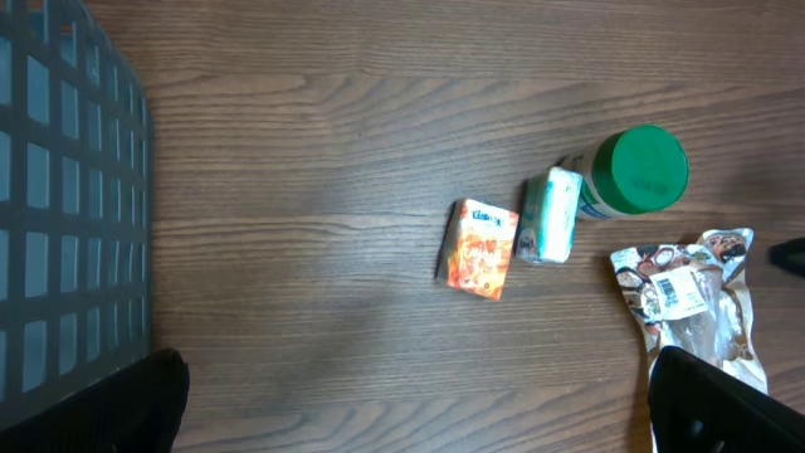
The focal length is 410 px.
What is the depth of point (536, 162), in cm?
38.0
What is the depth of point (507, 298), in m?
0.37
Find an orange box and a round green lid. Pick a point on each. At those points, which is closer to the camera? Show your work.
Orange box: at (482, 228), depth ≈ 33.7 cm
Round green lid: at (642, 170), depth ≈ 30.1 cm
Comparison: 30.1 < 33.7
Answer: round green lid
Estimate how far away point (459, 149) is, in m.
0.37
